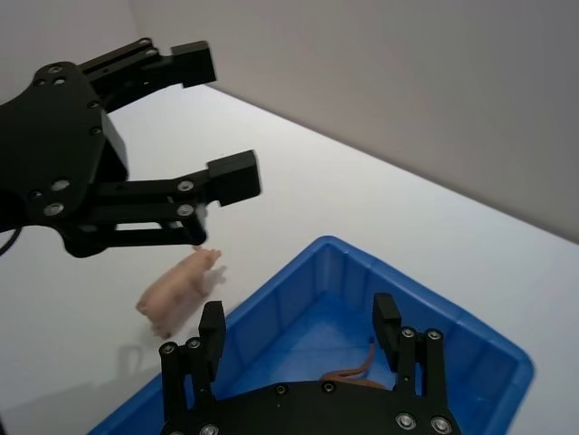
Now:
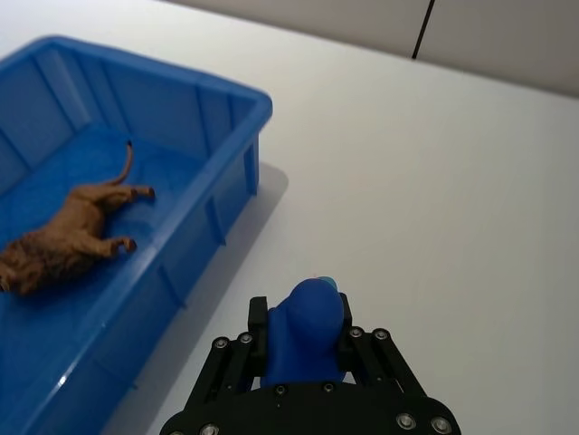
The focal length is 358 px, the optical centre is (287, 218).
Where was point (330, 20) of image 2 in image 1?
[550, 213]
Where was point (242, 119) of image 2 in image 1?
[492, 361]
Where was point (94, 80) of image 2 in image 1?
[351, 274]
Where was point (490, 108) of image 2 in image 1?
out of view
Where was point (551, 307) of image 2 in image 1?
out of view
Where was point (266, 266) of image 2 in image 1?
out of view
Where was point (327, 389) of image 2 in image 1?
on the gripper
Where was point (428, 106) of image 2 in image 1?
out of view
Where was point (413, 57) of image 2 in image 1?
out of view
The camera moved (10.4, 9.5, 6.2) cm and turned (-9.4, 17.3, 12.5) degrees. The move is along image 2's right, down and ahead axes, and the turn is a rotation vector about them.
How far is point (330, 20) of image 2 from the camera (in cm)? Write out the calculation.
Match in image 1: (550, 213)
Lens distortion: small
With the camera's turn undone = (550, 213) rotated by (9.4, -17.3, -12.5) degrees = (403, 119)
Shift in y = 119 - 20 = 99 px
Pixels from centre = 119 - 218 = -99 px
Depth = (focal length · move down - pixels from centre · move ahead) / shift = (358 · 9.5 - (-99) · 6.2) / 99 = (3401 - (-613.8)) / 99 = 4014.8 / 99 = 40.6 cm
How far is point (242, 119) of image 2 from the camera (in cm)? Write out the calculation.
Match in image 1: (492, 361)
Lens distortion: small
With the camera's turn undone = (492, 361) rotated by (9.4, -17.3, -12.5) degrees = (377, 255)
Shift in y = 255 - 119 = 136 px
Pixels from centre = 255 - 218 = 37 px
Depth = (focal length · move down - pixels from centre · move ahead) / shift = (358 · 9.5 - 37 · 6.2) / 136 = (3401 - 229.4) / 136 = 3171.6 / 136 = 23.3 cm
